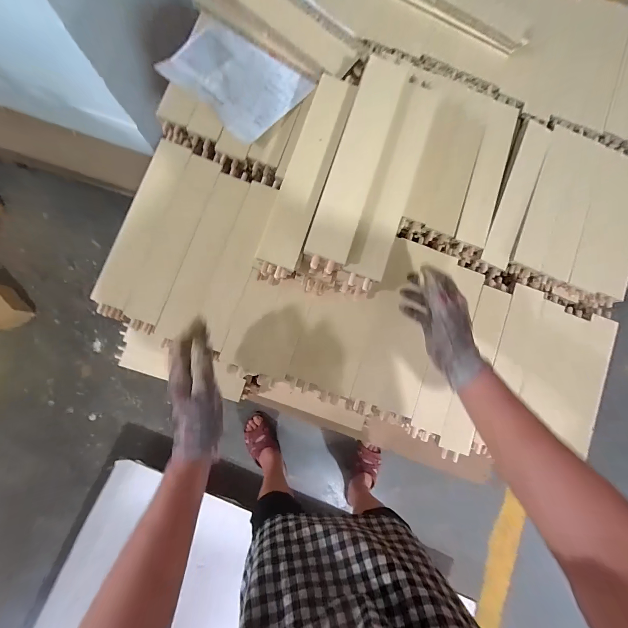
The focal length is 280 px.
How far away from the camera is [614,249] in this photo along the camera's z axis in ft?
1.67

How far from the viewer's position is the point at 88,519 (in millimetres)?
828

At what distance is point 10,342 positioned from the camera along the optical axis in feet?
3.06

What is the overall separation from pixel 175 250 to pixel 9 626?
4.815ft

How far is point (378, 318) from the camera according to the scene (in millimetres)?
482

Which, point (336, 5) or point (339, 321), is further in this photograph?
point (336, 5)

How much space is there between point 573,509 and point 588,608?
3.01 inches

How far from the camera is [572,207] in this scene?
53.0 cm

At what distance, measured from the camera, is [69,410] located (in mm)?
951

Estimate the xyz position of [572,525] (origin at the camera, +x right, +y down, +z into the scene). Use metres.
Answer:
(0.232, 0.190, 0.255)

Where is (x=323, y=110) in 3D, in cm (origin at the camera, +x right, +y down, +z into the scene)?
(1.4, -28.7, 40.2)

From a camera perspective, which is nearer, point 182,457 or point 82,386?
point 182,457

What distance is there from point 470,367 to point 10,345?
1324 mm

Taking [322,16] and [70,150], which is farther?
[70,150]

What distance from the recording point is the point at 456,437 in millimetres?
469

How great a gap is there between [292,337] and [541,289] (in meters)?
0.47

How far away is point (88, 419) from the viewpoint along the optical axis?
96.6 cm

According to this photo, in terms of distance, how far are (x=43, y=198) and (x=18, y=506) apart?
3.426 ft

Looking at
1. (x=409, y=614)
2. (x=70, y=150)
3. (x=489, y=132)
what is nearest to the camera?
(x=409, y=614)

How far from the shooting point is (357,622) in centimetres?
40.3

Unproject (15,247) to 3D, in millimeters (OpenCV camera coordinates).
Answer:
(-998, -223, 950)

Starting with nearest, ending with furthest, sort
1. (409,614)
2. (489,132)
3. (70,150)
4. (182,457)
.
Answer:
(182,457) < (409,614) < (489,132) < (70,150)

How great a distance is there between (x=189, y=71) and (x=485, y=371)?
63.2cm
